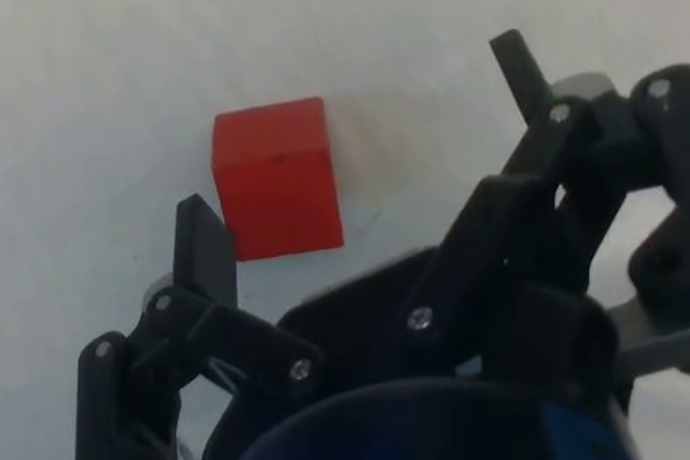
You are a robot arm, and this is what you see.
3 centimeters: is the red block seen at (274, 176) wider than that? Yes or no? yes
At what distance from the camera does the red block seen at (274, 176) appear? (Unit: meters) 0.373 meters
